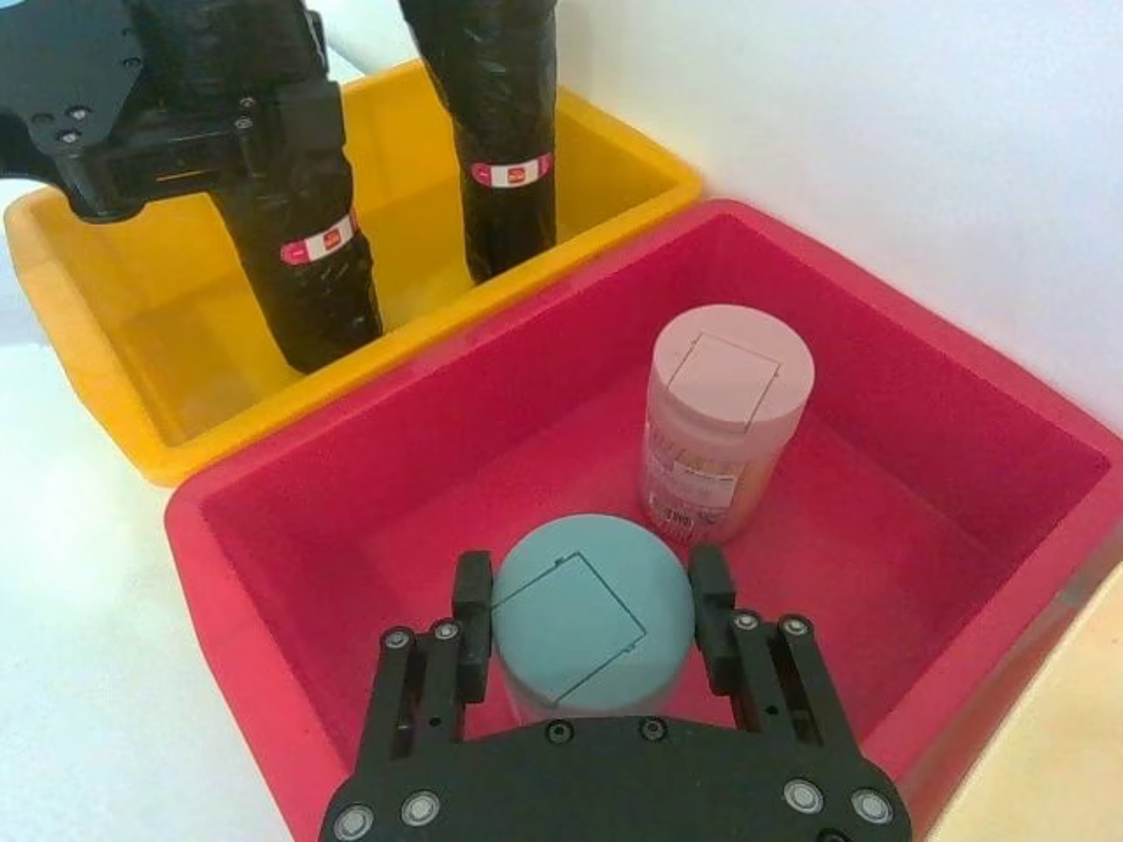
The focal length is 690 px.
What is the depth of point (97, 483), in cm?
28.0
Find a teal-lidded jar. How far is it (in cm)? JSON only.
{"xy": [588, 616], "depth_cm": 15.4}
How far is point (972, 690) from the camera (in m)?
0.161
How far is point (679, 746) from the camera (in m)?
0.101
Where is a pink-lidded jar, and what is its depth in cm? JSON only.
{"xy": [723, 421], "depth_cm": 20.0}
